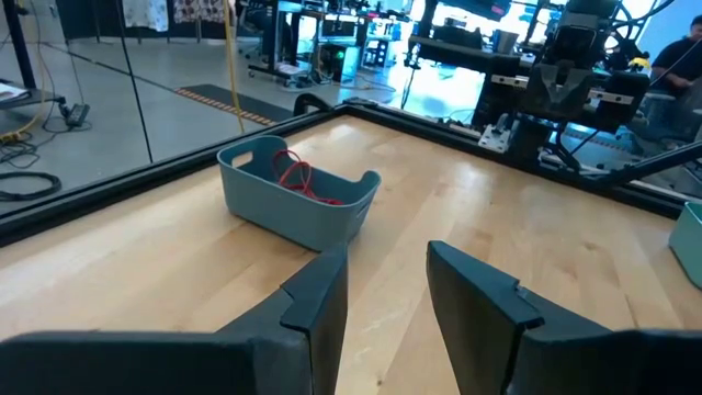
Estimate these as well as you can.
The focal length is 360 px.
Estimate how far pixel 468,133 lies from pixel 271,250 in the physical scene.
Options: 0.16 m | 0.55 m | 0.09 m | 0.30 m
=> 0.55 m
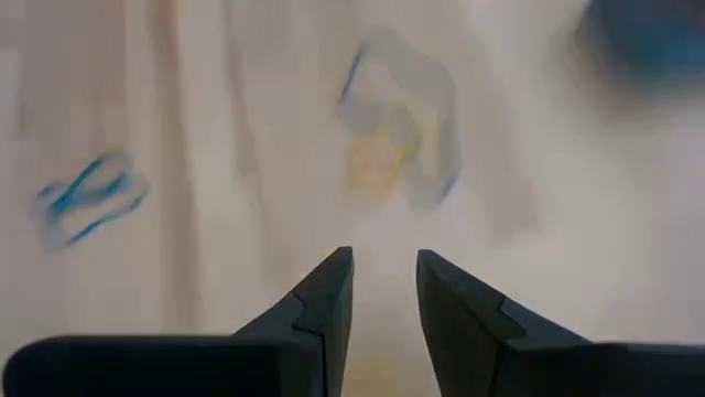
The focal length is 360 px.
Estimate how far pixel 184,164 lies from pixel 537,277 in the physical scene.
Options: 0.25 m | 0.06 m | 0.12 m | 0.53 m
=> 0.25 m
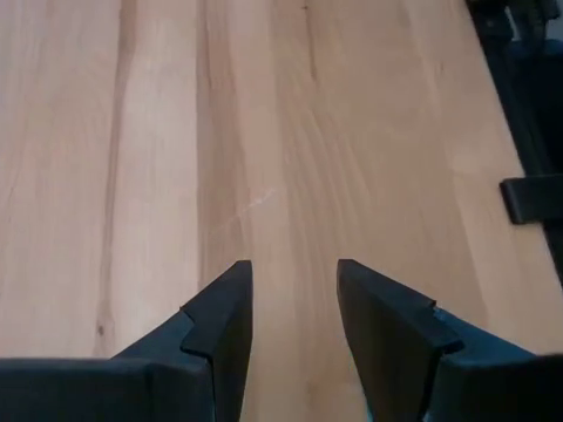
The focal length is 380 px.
Estimate how far pixel 69,168 lies from pixel 436,320 in the physical scene.
Options: 0.81 m | 0.19 m | 0.39 m | 1.67 m
=> 0.19 m
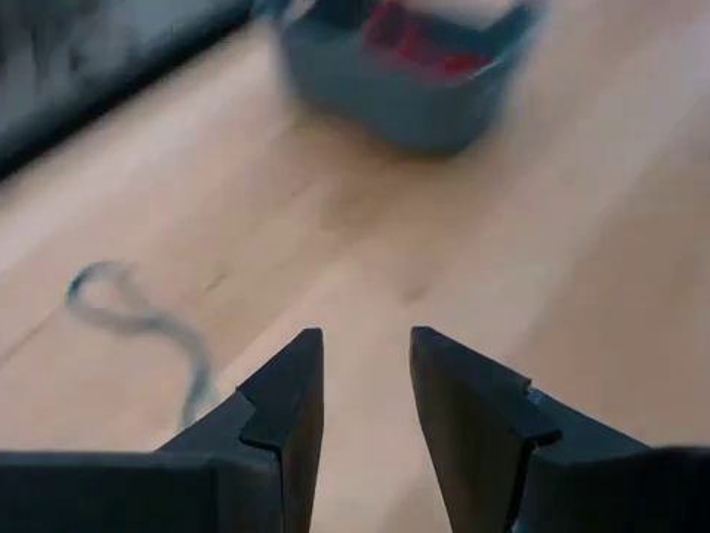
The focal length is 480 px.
Estimate how far pixel 635,348 lies from pixel 92,308 in the physical scene.
Options: 0.50 m | 1.87 m | 0.97 m | 0.26 m
=> 0.26 m
